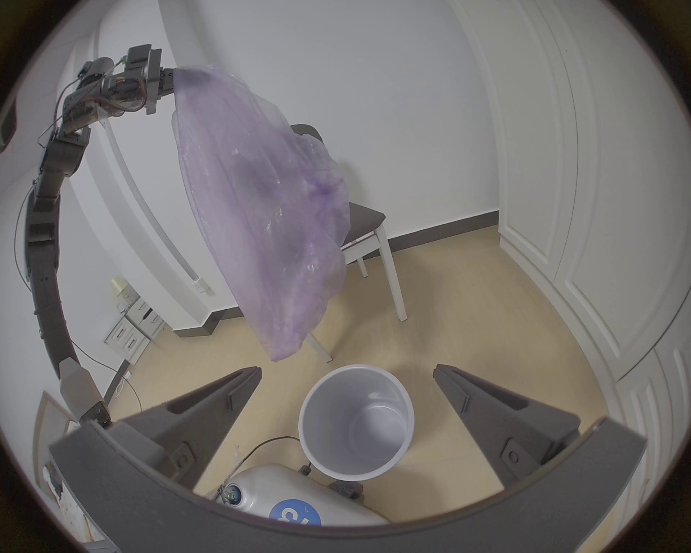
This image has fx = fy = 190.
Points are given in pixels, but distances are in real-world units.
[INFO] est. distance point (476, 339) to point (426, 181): 0.759 m.
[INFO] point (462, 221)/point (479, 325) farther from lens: Point (462, 221).
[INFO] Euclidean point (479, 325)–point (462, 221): 0.651 m.
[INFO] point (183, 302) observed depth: 0.991 m.
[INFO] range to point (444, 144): 0.715 m.
